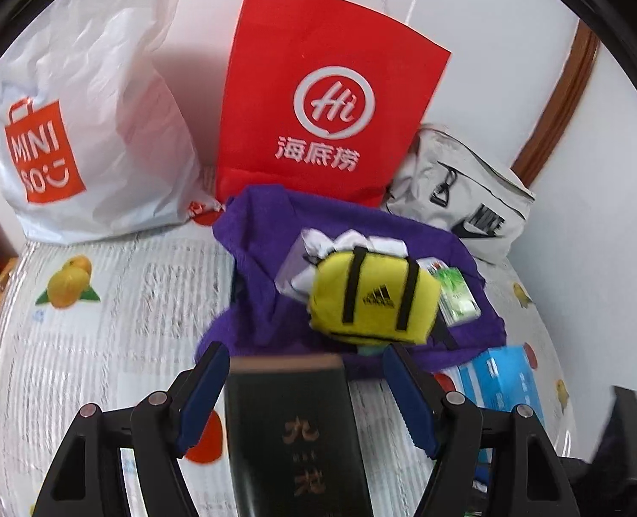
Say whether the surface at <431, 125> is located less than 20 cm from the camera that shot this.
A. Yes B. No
B.

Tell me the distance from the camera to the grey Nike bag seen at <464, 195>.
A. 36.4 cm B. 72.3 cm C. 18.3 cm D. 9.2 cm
A.

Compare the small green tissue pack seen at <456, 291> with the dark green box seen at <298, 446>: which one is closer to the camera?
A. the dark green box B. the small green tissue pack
A.

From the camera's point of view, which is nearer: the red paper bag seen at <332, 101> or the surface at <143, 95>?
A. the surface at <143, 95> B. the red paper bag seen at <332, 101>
A.

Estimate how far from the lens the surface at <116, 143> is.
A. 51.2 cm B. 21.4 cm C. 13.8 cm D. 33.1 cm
C.

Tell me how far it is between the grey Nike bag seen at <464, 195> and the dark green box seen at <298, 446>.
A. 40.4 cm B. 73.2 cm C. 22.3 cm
A.

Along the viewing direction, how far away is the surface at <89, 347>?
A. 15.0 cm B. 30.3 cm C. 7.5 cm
A.

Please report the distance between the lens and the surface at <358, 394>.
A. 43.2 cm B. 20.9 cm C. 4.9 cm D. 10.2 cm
B.

